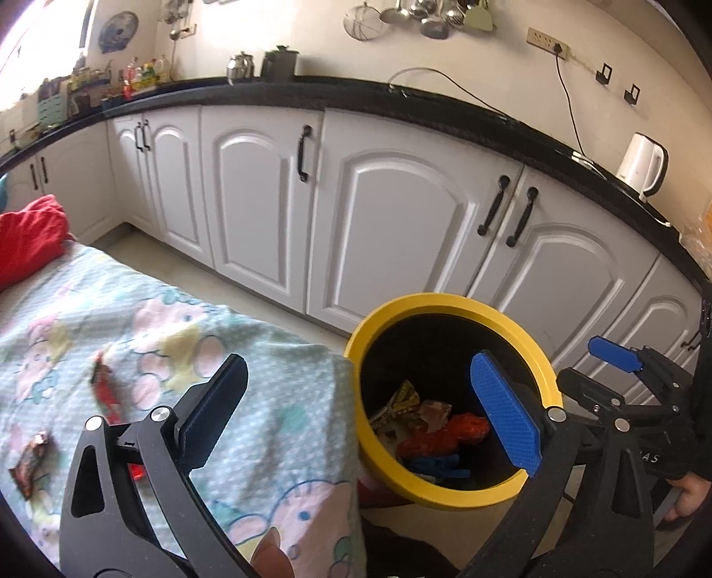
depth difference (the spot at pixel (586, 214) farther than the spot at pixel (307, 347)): 15.7 cm
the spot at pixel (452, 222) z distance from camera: 49.7 cm
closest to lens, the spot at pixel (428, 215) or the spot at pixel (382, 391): the spot at pixel (382, 391)
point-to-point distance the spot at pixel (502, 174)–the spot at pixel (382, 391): 42.7 cm
